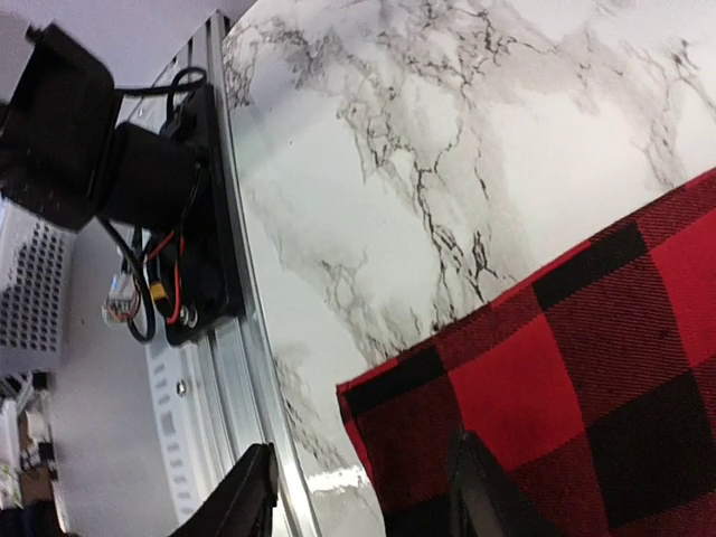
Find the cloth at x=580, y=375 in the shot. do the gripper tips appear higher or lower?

Lower.

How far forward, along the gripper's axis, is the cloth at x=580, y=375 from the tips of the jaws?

1.3 centimetres.

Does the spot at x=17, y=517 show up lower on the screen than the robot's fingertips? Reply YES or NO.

YES.

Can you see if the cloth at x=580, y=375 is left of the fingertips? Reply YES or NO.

NO.

